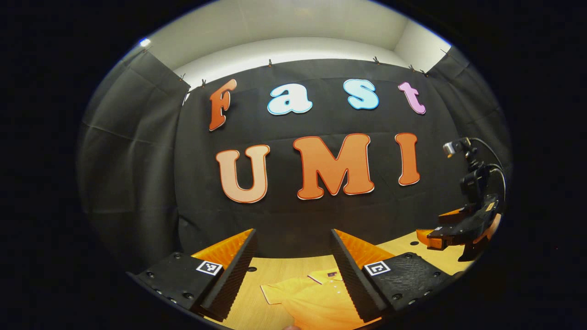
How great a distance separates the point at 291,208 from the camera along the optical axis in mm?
702

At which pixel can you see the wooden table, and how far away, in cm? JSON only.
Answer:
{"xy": [274, 266], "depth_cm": 60.9}

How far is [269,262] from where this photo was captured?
65.1 centimetres

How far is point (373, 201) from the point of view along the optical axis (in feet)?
2.188

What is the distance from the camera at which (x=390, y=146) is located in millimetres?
673

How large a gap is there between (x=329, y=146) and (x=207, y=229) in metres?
0.874

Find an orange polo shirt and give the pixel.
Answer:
[309,300]

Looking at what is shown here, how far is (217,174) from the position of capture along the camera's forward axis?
74.5 centimetres

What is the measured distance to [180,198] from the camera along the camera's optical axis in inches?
28.59

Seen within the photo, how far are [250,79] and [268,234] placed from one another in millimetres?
1077

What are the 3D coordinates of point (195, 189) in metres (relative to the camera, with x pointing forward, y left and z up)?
(0.733, 0.590, -0.146)

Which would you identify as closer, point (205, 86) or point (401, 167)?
point (401, 167)

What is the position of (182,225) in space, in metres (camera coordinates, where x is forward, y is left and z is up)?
(0.653, 0.686, -0.403)

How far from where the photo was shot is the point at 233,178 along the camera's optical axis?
2.390 feet

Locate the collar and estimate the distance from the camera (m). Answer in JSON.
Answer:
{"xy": [327, 275], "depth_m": 0.465}

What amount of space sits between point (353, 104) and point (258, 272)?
113.9cm

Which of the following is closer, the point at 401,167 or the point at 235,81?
the point at 401,167

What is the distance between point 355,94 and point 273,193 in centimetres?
78.8

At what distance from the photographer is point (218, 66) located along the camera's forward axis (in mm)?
819
